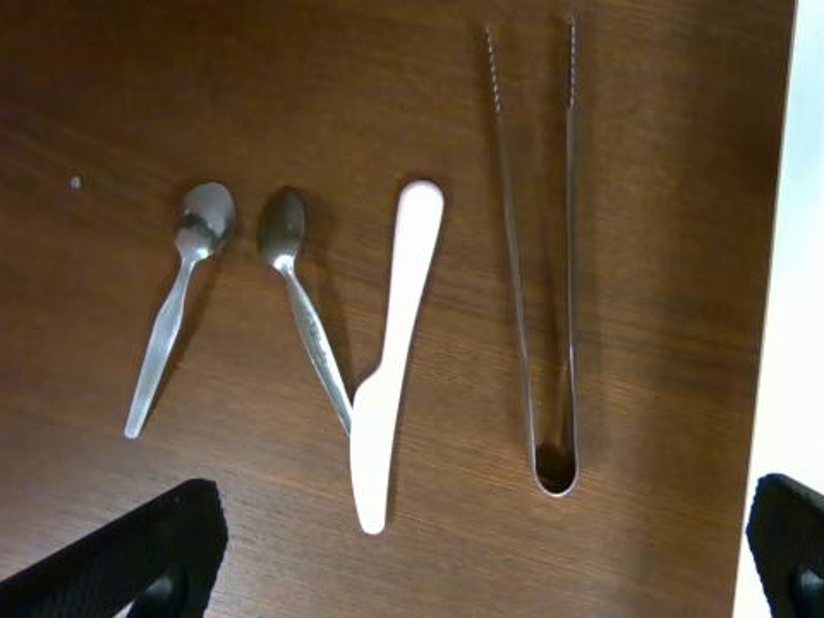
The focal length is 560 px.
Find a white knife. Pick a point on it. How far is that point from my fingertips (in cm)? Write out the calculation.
Where the fingertips would meet: at (485, 508), depth: about 9.5 cm
White knife: at (376, 397), depth: about 27.7 cm
Forward = object depth - fingertip depth = 27.7 - 9.5 = 18.2 cm
Right of the fingertips: about -5.6 cm
Down from the fingertips: about 0.9 cm
Straight-line distance = sqrt(forward^2 + right^2 + down^2) = sqrt(18.2^2 + (-5.6)^2 + 0.9^2) = 19.1 cm
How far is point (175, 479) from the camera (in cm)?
28.5
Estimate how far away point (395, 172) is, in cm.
28.2
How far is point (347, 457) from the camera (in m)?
0.279
